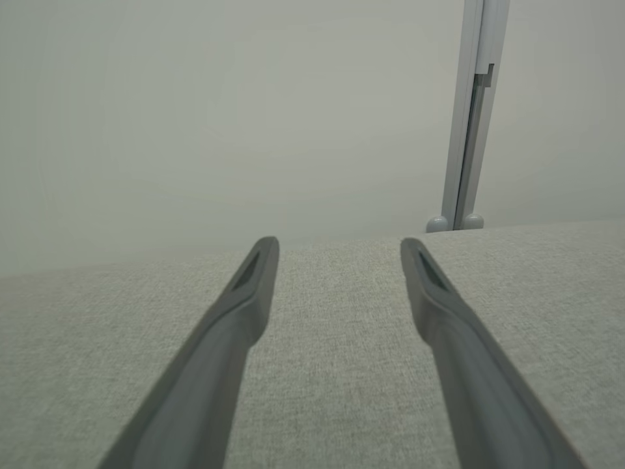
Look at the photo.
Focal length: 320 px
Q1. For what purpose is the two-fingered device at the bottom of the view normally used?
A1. Grasping and holding objects

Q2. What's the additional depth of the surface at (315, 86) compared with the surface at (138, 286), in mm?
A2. 230 mm

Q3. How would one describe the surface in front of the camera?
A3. A plain, grey, fabric-like surface

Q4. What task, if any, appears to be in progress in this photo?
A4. No particular task is evident, as the open gripper is holding nothing.

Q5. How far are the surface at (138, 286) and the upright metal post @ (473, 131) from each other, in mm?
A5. 544 mm

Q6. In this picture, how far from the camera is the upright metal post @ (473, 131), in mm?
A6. 530 mm

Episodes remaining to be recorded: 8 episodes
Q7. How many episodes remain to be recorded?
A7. 8 episodes

